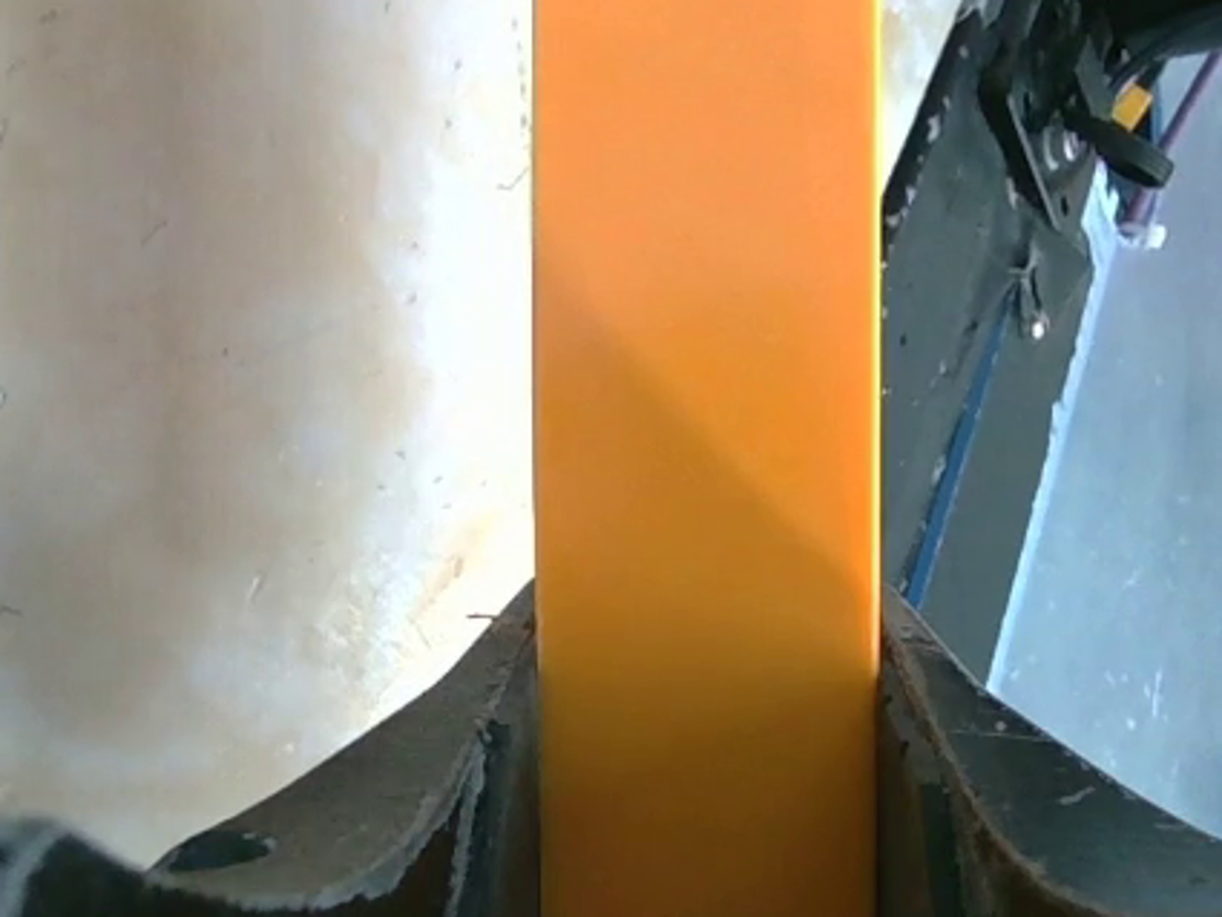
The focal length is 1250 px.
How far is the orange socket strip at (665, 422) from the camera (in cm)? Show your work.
True span ~ 3.0 cm
Opposite edges: (536, 422), (875, 422)
Span in the image = 875 - 536 = 339 px
Distance = focal length * true span / span in the image = 1250 * 3.0 / 339 = 11.1 cm
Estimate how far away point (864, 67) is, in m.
0.108
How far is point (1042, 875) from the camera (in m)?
0.065
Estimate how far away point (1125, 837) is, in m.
0.076
